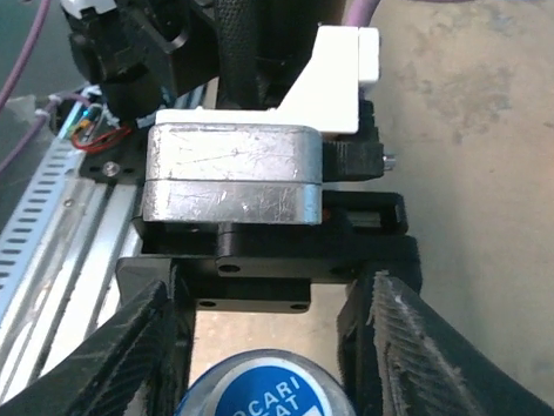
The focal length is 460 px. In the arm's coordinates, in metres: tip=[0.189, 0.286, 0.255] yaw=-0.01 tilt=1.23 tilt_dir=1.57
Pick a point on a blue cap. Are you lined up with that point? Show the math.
Blue cap: pixel (267, 409)
Where the gripper would land, going straight down: (275, 340)
Offset right in the picture ≈ -0.002 m
Offset up in the picture ≈ -0.015 m
Picture right, in the arm's axes = (cos(yaw), sin(yaw)) = (cos(-0.01), sin(-0.01)) = (1.000, -0.010)
Picture up, in the arm's axes = (-sin(yaw), cos(yaw)) = (0.010, 1.000)
Move = offset right · picture right + offset up · picture up = -0.002 · (1.000, -0.010) + (-0.015) · (0.010, 1.000) = (-0.002, -0.015) m
Target = tip + move = (0.189, 0.286) + (-0.002, -0.015) = (0.187, 0.271) m
Length of the move = √((-0.002)² + (-0.015)²) = 0.015 m
Lined up (within 0.02 m)? 0.015 < 0.02, so yes
